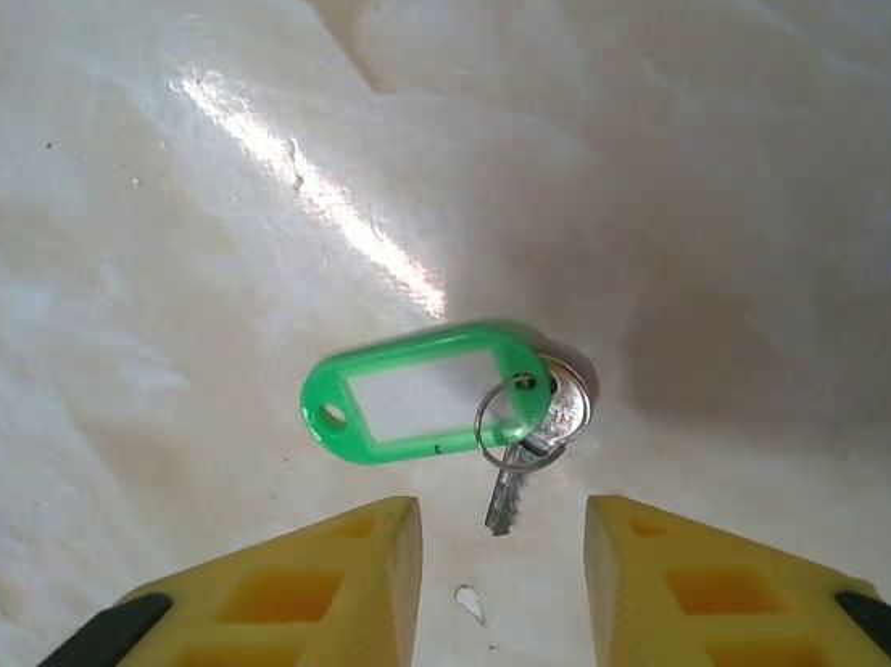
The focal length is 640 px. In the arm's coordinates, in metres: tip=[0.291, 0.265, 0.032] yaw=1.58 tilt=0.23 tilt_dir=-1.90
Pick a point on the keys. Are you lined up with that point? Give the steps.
Keys: pixel (524, 443)
Where the gripper would land: (529, 444)
Offset right in the picture ≈ -0.001 m
Offset up in the picture ≈ 0.000 m
Picture right, in the arm's axes = (cos(yaw), sin(yaw)) = (cos(1.58), sin(1.58)) = (-0.009, 1.000)
Picture up, in the arm's axes = (-sin(yaw), cos(yaw)) = (-1.000, -0.009)
Move = offset right × picture right + offset up × picture up = -0.001 × (-0.009, 1.000) + 0.000 × (-1.000, -0.009) = (0.000, -0.001) m
New position = tip + move = (0.291, 0.265) + (0.000, -0.001) = (0.291, 0.264) m
Distance to move = √(0.000² + (-0.001)²) = 0.001 m
Lined up (within 0.02 m)? 0.001 < 0.02, so yes
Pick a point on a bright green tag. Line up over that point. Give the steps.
Bright green tag: pixel (411, 398)
Where the gripper would land: (529, 444)
Offset right in the picture ≈ -0.022 m
Offset up in the picture ≈ 0.006 m
Picture right, in the arm's axes = (cos(yaw), sin(yaw)) = (cos(1.58), sin(1.58)) = (-0.009, 1.000)
Picture up, in the arm's axes = (-sin(yaw), cos(yaw)) = (-1.000, -0.009)
Move = offset right × picture right + offset up × picture up = -0.022 × (-0.009, 1.000) + 0.006 × (-1.000, -0.009) = (-0.006, -0.022) m
New position = tip + move = (0.291, 0.265) + (-0.006, -0.022) = (0.285, 0.243) m
Distance to move = √((-0.006)² + (-0.022)²) = 0.023 m
Lined up to begin with (within 0.02 m)? 0.023 ≥ 0.02, so no
